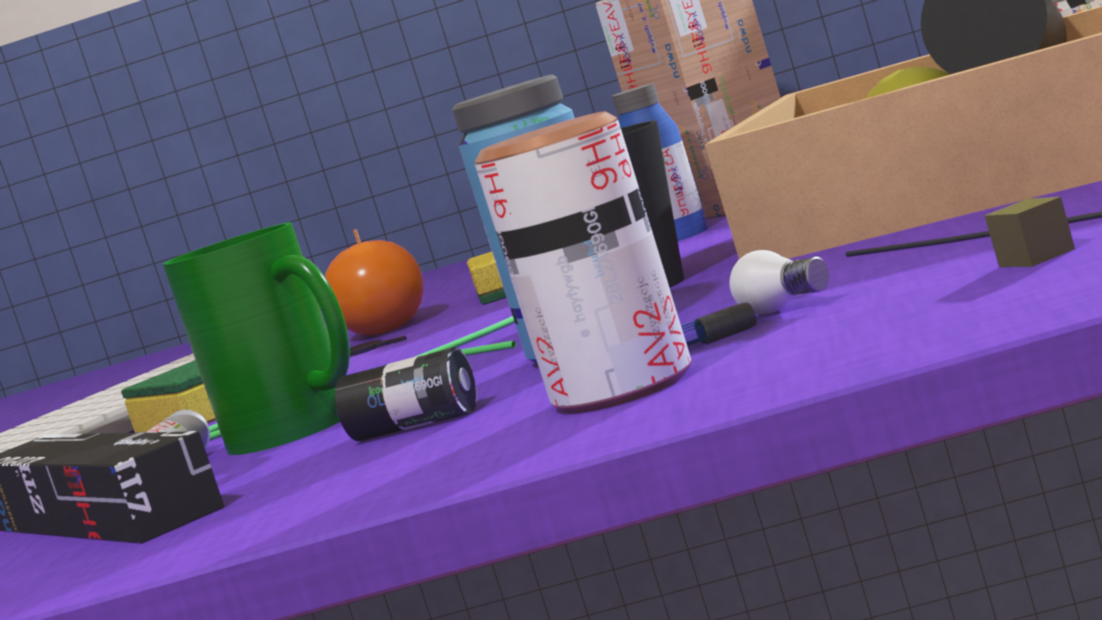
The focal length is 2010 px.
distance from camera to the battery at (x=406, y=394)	96 cm
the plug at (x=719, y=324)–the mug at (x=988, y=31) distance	31 cm
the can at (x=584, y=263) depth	86 cm
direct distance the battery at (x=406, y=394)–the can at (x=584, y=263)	14 cm
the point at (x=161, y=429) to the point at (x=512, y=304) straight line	20 cm
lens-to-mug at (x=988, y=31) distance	115 cm
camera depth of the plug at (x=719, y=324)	95 cm
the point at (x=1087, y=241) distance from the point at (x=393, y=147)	84 cm
